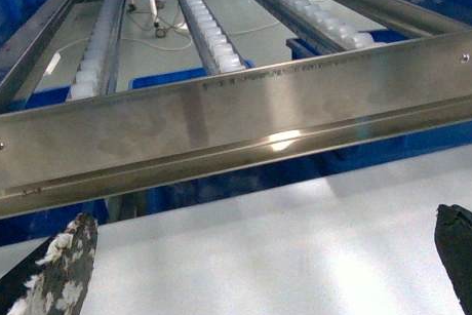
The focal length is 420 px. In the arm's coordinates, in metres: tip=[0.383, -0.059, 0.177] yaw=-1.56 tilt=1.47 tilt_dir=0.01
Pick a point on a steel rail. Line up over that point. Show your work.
Steel rail: at (234, 116)
Spot straight below the gripper: below the image
Offset right in the image ~ -0.015 m
Offset up in the image ~ 0.224 m
Image right, in the arm's axes = (cos(yaw), sin(yaw)) = (cos(-1.56), sin(-1.56)) = (0.011, -1.000)
Image up, in the arm's axes = (-sin(yaw), cos(yaw)) = (1.000, 0.011)
Move = offset right * image right + offset up * image up = -0.015 * (0.011, -1.000) + 0.224 * (1.000, 0.011) = (0.224, 0.017) m
Target = tip + move = (0.383, -0.059) + (0.224, 0.017) = (0.607, -0.042) m
Length of the move = sqrt(0.224**2 + 0.017**2) = 0.225 m
Lined up before moving (within 0.02 m)? 0.225 >= 0.02, so no
